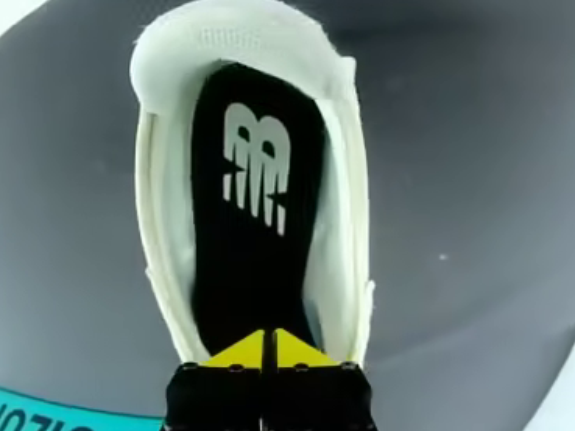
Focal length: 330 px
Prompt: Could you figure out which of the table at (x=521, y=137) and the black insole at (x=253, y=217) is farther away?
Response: table

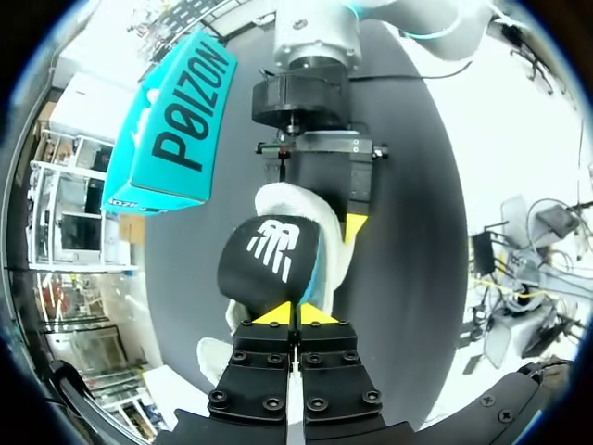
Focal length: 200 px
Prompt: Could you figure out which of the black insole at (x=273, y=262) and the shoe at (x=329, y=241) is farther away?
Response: shoe

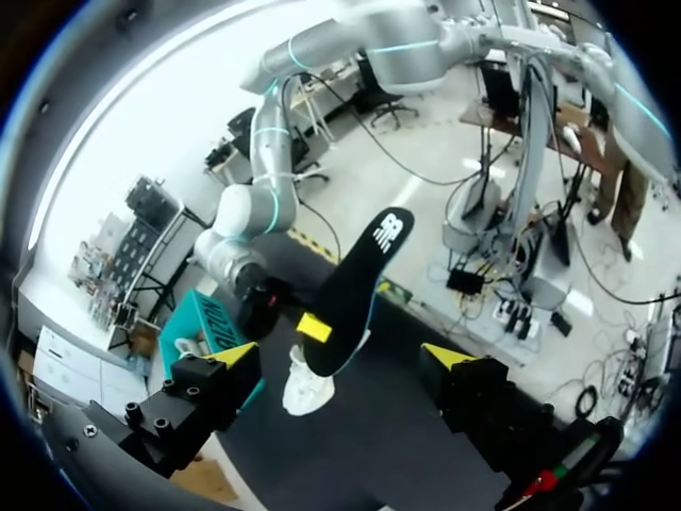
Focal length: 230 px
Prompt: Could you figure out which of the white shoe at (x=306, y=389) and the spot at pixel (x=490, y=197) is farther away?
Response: spot at pixel (x=490, y=197)

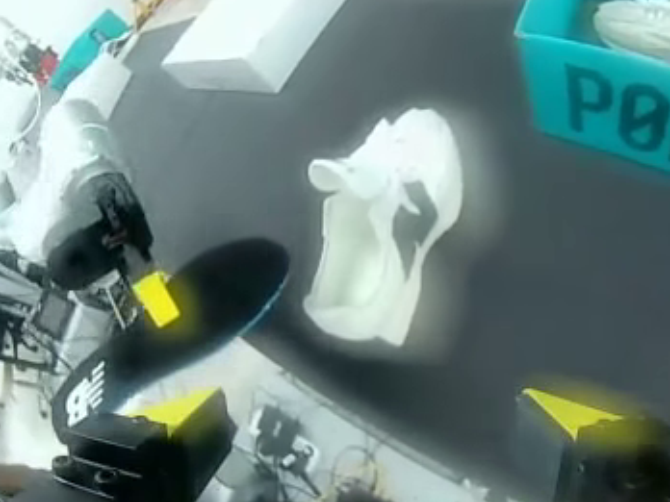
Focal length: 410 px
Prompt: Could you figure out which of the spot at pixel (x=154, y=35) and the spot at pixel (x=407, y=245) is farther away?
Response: spot at pixel (x=154, y=35)

